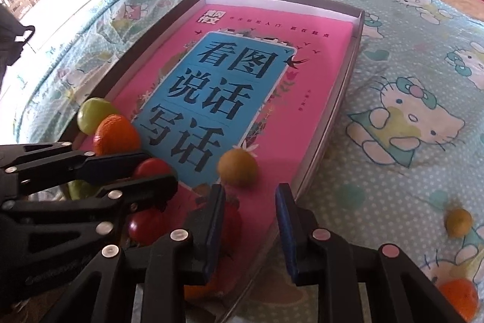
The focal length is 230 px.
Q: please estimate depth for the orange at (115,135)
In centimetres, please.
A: 15.9
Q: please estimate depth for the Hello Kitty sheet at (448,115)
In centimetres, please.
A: 16.6
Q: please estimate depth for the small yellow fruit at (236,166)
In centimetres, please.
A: 14.7
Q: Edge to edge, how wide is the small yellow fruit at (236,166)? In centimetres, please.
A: 2.7
